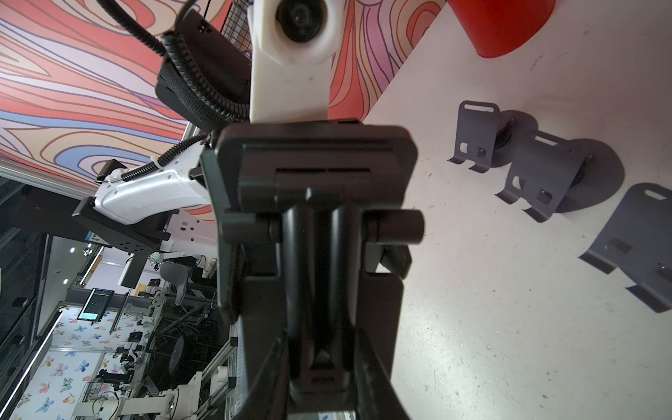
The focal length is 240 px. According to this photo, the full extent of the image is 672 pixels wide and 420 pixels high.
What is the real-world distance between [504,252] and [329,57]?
32.5 centimetres

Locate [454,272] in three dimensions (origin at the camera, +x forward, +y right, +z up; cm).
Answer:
(34.3, 19.0, -8.5)

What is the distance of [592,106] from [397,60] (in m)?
0.477

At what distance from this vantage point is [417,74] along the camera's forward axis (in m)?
0.551

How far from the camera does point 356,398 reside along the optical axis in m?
0.067

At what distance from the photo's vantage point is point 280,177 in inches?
2.86

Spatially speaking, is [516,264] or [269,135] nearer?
[269,135]

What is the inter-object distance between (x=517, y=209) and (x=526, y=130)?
0.109 metres

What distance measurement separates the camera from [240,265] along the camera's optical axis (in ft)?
0.327

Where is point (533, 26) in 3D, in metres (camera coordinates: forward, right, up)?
(0.356, 0.317, 0.259)

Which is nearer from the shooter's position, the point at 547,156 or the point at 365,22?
the point at 547,156

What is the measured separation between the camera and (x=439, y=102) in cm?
47.1

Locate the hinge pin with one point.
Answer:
[396, 227]

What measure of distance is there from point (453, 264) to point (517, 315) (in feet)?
0.298

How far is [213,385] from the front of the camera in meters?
0.775

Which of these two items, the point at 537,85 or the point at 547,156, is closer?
the point at 547,156

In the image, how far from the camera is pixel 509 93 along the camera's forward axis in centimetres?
36.4

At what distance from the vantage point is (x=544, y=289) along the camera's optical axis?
0.262 meters
